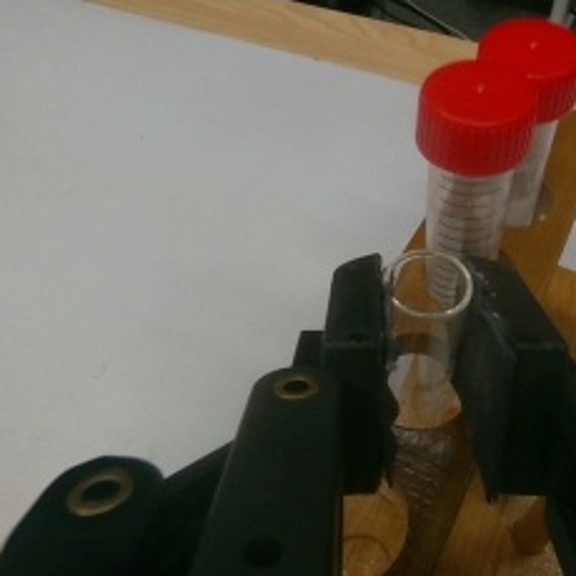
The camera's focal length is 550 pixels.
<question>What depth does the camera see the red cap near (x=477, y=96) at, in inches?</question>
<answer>I'd estimate 3.6 in.</answer>
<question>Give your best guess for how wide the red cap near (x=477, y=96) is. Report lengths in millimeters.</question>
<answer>19 mm or so.</answer>
